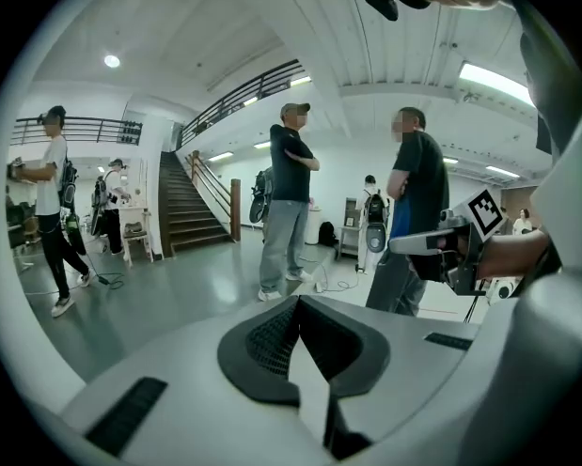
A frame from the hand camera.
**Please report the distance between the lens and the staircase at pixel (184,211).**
2.57 meters

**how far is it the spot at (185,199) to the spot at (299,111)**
3.16 meters

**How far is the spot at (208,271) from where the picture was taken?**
1.56 meters

